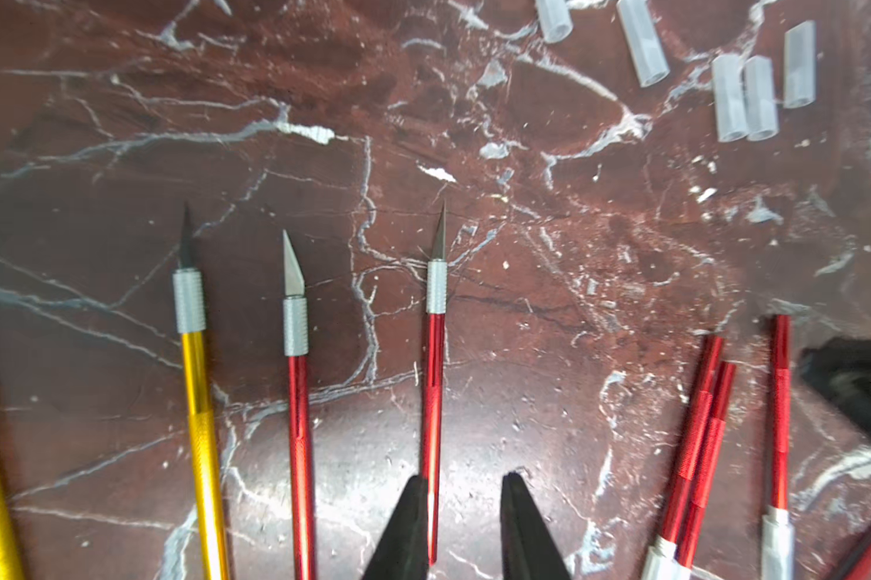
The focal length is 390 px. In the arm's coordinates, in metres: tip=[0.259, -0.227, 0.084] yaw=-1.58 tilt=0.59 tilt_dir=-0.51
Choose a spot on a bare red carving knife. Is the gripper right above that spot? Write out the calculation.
Bare red carving knife: pixel (434, 392)
Spot straight below the gripper: (409, 404)
Gap right in the image ≈ 0.010 m
Gap up in the image ≈ 0.004 m
Image right, in the arm's axes = (cos(yaw), sin(yaw)) = (cos(-1.58), sin(-1.58)) = (-0.009, -1.000)
Image up, in the arm's axes = (-sin(yaw), cos(yaw)) = (1.000, -0.009)
Move = gap right × image right + gap up × image up = 0.010 × (-0.009, -1.000) + 0.004 × (1.000, -0.009) = (0.004, -0.010) m
New position = tip + move = (0.259, -0.227) + (0.004, -0.010) = (0.263, -0.237) m
Length of the move = √(0.004² + (-0.010)²) = 0.011 m
Lined up (within 0.02 m)? 0.011 < 0.02, so yes
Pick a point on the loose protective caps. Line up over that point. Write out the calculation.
Loose protective caps: pixel (761, 98)
Spot straight below the gripper: (409, 404)
Gap right in the image ≈ 0.183 m
Gap up in the image ≈ 0.136 m
Image right, in the arm's axes = (cos(yaw), sin(yaw)) = (cos(-1.58), sin(-1.58)) = (-0.009, -1.000)
Image up, in the arm's axes = (-sin(yaw), cos(yaw)) = (1.000, -0.009)
Move = gap right × image right + gap up × image up = 0.183 × (-0.009, -1.000) + 0.136 × (1.000, -0.009) = (0.134, -0.184) m
New position = tip + move = (0.259, -0.227) + (0.134, -0.184) = (0.393, -0.411) m
Length of the move = √(0.134² + (-0.184)²) = 0.228 m
Lined up already (within 0.02 m)? 0.228 ≥ 0.02, so no
